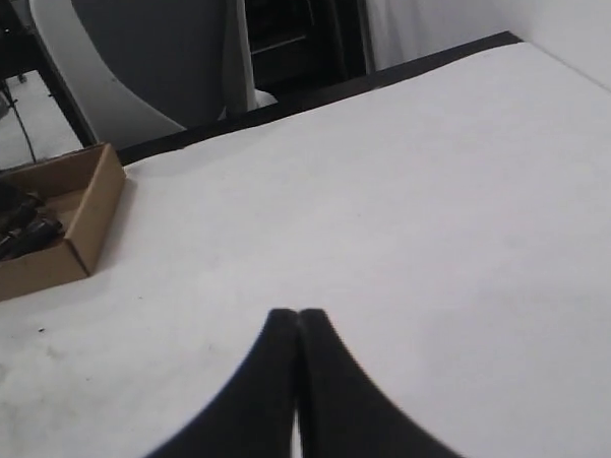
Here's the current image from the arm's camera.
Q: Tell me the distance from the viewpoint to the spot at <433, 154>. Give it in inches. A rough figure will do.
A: 16 inches, roughly.
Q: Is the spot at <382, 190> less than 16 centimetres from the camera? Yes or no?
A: no
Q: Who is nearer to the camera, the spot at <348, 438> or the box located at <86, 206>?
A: The spot at <348, 438> is nearer.
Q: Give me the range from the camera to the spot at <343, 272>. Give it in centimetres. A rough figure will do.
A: Depth: 33 centimetres.
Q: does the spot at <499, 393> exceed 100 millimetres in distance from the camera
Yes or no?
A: yes
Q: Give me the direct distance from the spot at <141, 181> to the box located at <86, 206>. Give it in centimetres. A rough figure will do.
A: About 9 centimetres apart.
